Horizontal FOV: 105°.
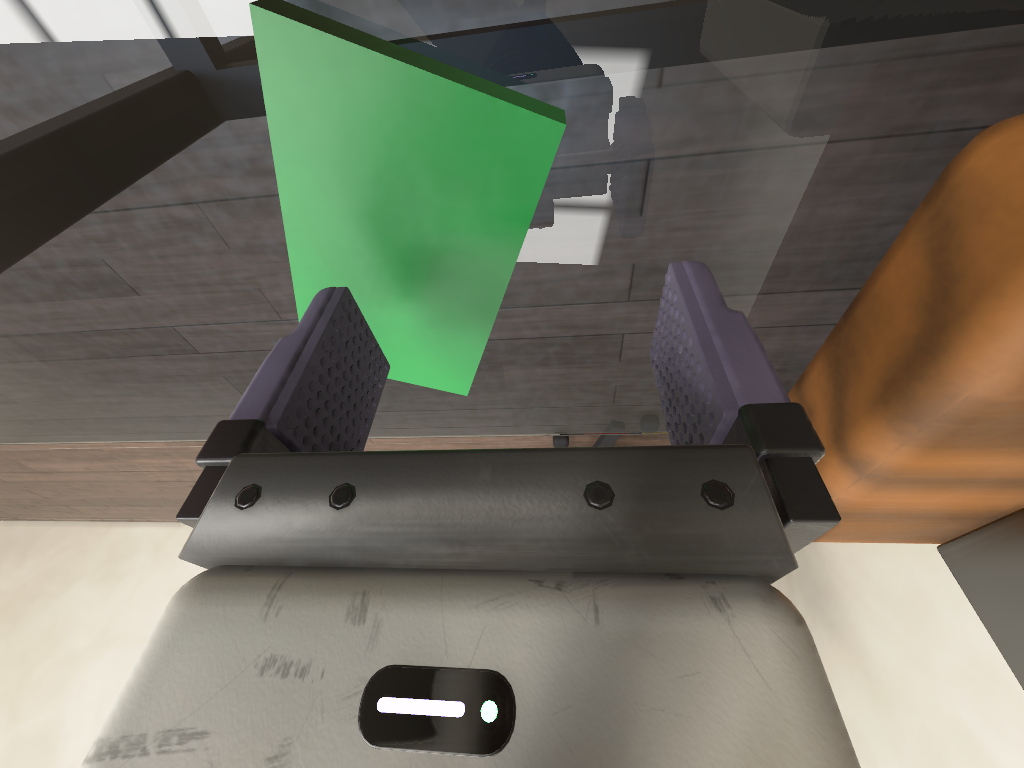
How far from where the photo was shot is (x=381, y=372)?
0.14 m

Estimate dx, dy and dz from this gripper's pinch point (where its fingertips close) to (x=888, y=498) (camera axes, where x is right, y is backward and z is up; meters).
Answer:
(0.161, -0.036, -0.069)

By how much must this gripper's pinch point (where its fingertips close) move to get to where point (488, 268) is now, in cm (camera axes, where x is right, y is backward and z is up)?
(-0.7, -1.4, 2.2)

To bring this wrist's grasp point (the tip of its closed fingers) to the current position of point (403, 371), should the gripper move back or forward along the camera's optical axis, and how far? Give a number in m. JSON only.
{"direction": "forward", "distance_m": 0.062}

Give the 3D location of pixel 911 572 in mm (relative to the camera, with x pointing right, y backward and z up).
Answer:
(1116, -1094, -526)

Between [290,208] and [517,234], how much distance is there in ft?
0.25

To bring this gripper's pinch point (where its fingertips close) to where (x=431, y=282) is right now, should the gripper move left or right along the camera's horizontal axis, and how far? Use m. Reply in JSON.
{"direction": "left", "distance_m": 0.030}

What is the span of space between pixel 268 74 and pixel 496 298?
9.1 cm

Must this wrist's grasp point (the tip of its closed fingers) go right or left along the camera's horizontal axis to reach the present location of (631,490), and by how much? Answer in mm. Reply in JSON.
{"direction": "right", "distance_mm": 20}

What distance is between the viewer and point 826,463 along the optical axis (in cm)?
16.9

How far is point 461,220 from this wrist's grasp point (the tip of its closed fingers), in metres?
0.04

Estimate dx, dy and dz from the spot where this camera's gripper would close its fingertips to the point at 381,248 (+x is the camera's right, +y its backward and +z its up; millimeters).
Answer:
(-45, -10, 28)

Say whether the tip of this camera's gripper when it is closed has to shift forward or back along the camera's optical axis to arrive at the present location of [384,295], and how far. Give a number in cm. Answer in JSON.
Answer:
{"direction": "forward", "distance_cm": 2.6}

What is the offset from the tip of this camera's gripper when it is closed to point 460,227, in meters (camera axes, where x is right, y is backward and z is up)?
(-0.016, -0.002, 0.032)

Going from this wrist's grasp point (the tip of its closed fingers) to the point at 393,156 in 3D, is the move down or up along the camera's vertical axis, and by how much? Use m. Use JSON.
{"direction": "up", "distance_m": 0.047}

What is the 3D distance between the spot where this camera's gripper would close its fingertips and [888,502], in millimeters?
183

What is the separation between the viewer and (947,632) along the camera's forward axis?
997mm

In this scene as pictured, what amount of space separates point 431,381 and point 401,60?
0.13 m

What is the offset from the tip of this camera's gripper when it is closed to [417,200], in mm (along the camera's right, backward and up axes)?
(-29, 4, 38)

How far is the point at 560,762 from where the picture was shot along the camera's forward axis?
0.04m
